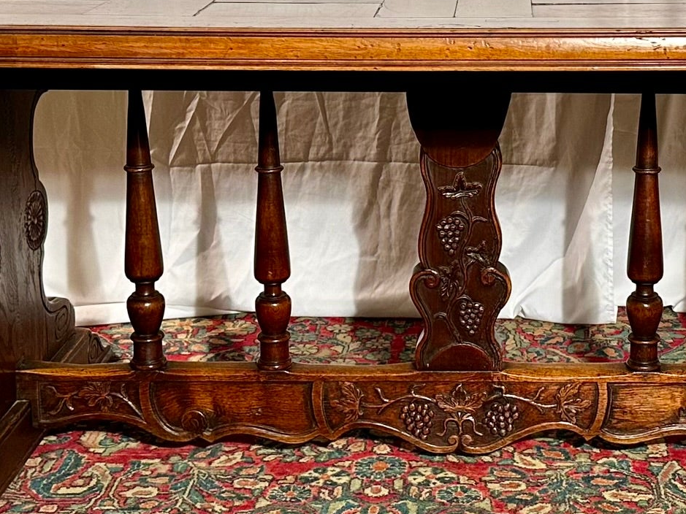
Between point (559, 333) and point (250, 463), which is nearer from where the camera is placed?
point (250, 463)

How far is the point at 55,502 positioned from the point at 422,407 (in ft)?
1.92

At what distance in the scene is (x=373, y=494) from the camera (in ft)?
7.72

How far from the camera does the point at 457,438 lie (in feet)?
7.92

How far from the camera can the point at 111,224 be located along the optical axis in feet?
10.5

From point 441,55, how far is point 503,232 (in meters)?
1.59

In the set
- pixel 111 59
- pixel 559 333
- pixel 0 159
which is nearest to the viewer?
pixel 111 59

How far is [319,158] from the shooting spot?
10.3 feet

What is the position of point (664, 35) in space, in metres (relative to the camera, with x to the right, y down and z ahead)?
(0.35, -0.24, 1.61)

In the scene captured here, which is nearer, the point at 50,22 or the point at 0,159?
the point at 50,22

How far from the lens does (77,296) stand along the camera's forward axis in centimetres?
323

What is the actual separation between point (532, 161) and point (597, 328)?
0.37 m

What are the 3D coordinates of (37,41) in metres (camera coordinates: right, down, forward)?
(-0.33, -0.23, 1.66)

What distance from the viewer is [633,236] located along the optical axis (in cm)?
245

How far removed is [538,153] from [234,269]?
2.27ft

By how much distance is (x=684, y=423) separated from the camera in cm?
239

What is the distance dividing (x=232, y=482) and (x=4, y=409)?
37 centimetres

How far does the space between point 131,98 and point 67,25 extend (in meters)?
0.75

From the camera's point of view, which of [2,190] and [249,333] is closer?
[2,190]

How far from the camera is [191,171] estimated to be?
3152 millimetres

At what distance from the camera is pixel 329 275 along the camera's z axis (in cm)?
322

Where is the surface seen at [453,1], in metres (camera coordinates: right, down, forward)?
(0.14, -0.31, 1.86)

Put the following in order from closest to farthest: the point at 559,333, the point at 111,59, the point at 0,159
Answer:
the point at 111,59, the point at 0,159, the point at 559,333
